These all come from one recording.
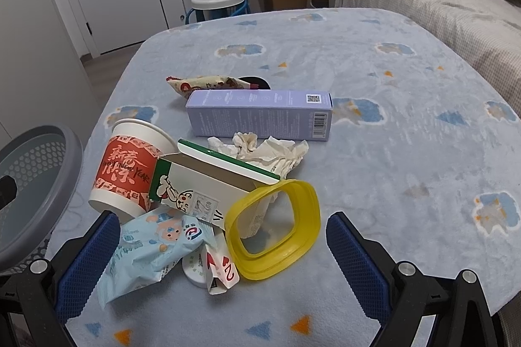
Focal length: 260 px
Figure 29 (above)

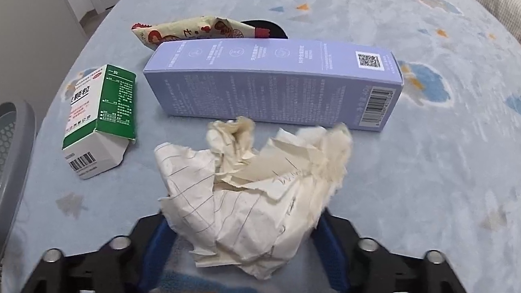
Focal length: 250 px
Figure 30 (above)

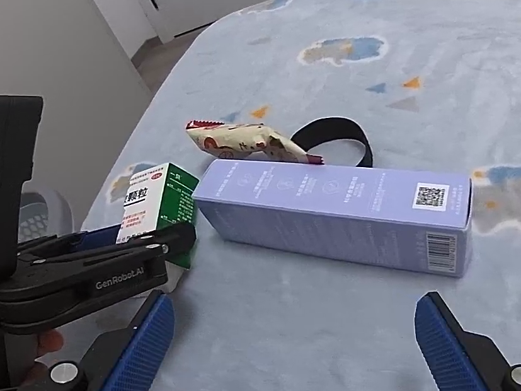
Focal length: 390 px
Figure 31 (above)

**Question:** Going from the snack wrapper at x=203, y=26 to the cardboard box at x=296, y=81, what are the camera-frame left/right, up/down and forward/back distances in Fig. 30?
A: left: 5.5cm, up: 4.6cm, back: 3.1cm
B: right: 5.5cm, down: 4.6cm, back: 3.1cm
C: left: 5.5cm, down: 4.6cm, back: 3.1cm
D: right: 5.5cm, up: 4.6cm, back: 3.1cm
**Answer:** B: right: 5.5cm, down: 4.6cm, back: 3.1cm

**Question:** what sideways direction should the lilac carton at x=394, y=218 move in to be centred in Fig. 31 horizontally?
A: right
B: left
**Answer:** B: left

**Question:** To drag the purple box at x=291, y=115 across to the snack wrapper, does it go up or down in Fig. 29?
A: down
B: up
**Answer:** A: down

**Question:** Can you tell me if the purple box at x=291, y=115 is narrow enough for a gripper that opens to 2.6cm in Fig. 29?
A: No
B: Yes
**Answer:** A: No

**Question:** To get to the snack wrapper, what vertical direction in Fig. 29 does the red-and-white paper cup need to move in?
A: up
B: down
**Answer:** B: down

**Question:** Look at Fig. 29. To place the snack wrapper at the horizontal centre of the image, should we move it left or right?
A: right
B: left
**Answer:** A: right

